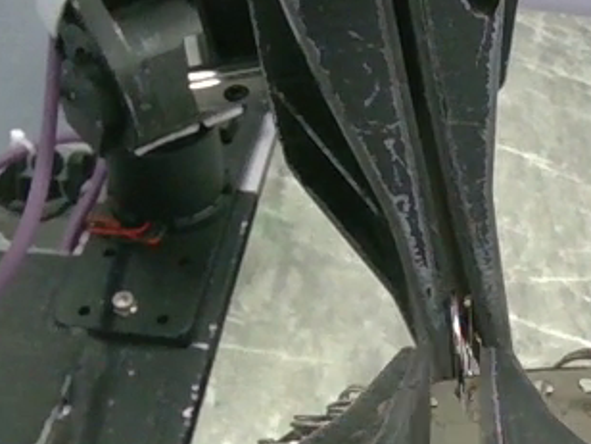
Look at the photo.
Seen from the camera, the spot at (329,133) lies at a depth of 18.6 cm.
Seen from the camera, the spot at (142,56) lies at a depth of 39.9 cm.
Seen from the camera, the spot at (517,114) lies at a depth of 58.1 cm.
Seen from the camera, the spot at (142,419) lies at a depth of 42.6 cm.
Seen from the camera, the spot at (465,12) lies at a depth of 15.1 cm.
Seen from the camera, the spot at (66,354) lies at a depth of 45.1 cm.
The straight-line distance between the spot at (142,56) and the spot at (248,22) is 21.3 cm.
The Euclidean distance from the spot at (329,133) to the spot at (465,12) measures 4.6 cm.
